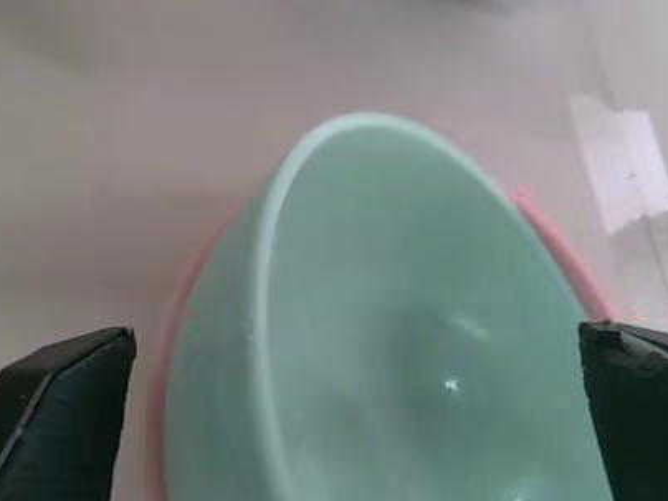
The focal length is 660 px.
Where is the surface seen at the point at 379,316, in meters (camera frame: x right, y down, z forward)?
(0.013, 0.019, 0.188)

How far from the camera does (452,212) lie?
0.18 meters

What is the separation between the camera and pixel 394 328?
0.624ft

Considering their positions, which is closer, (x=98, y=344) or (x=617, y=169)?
(x=98, y=344)

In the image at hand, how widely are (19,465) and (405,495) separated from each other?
0.461 ft

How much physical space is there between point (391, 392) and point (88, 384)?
12.1cm

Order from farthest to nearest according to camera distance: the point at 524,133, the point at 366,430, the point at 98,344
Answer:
the point at 524,133, the point at 366,430, the point at 98,344

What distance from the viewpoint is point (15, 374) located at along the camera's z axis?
2.86 inches

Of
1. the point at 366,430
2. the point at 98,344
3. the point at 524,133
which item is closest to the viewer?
the point at 98,344

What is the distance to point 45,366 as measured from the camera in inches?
2.91

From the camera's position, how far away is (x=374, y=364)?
188mm

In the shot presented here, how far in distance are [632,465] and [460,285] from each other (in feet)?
0.36

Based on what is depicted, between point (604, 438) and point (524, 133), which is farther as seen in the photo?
point (524, 133)

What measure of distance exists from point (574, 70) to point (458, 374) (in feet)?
0.72

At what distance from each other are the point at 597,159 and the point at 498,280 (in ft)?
0.56

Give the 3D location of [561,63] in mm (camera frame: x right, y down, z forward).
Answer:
(115, -95, 340)

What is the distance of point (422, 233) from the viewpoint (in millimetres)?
184

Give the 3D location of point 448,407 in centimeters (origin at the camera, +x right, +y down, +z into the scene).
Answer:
(3.3, 4.6, 19.0)

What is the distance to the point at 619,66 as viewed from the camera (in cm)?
37.0

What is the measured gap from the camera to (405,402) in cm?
18.9

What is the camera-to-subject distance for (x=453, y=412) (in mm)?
190

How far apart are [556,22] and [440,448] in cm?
25.4
